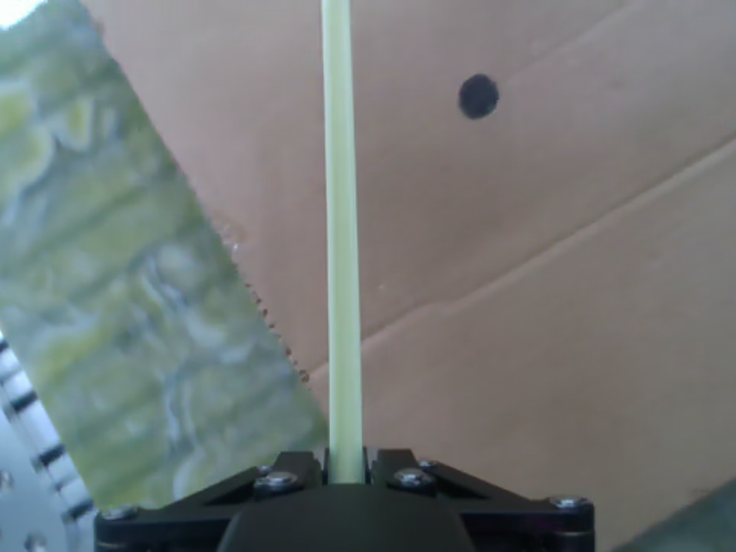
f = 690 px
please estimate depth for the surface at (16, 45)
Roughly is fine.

~18 inches

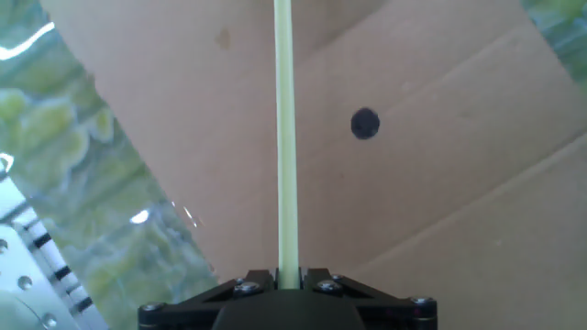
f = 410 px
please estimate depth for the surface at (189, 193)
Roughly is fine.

~16 inches

